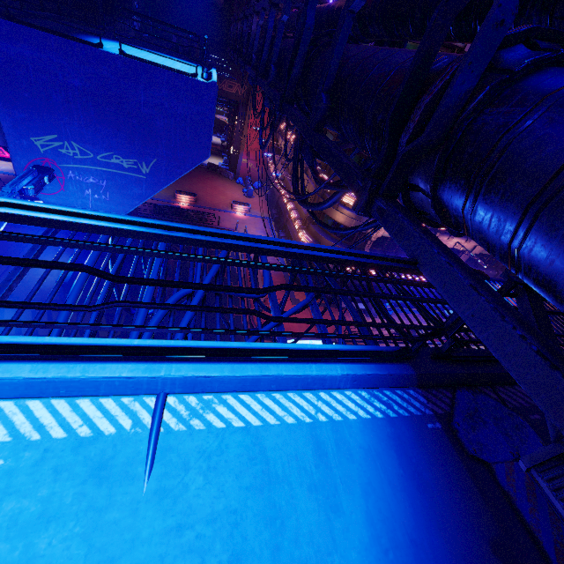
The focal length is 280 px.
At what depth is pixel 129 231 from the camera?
155cm

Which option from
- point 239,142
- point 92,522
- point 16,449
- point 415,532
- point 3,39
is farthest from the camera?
point 239,142

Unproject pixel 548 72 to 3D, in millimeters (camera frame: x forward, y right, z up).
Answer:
(1968, 1860, 1460)

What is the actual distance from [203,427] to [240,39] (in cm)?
2418

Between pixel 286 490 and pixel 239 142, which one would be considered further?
pixel 239 142

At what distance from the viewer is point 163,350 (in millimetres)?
2330

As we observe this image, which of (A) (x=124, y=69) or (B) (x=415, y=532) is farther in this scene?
(A) (x=124, y=69)

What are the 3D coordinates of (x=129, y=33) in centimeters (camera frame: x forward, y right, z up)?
(2052, -1112, 1811)

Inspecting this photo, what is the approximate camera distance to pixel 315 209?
6.87 metres

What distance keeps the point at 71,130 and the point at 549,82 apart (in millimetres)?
13893

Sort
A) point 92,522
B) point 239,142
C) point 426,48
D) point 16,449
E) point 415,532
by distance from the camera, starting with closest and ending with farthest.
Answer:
point 92,522
point 16,449
point 415,532
point 426,48
point 239,142

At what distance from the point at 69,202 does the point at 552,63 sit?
50.7 ft

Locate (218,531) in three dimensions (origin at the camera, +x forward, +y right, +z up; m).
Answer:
(1.75, -0.39, -1.55)

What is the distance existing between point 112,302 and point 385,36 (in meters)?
6.33

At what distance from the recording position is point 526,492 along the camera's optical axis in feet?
8.20

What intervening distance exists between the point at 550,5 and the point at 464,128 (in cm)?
147

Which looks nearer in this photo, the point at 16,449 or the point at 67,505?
the point at 67,505

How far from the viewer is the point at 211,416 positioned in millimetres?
2268

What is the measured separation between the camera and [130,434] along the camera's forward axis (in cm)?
202

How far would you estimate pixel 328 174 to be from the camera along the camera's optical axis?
20.5 metres

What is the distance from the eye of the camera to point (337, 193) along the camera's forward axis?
5.80 m

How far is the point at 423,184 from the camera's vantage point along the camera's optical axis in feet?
8.65

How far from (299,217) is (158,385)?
23516mm
